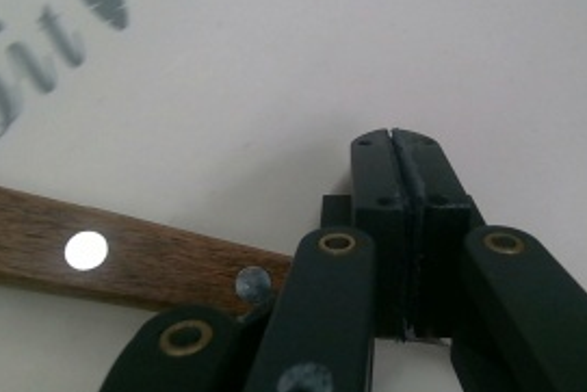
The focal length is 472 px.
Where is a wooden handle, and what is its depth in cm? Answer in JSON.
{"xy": [14, 230], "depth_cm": 8.1}
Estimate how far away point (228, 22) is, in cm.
11.3
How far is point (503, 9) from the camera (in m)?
0.149
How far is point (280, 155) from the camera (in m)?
0.108
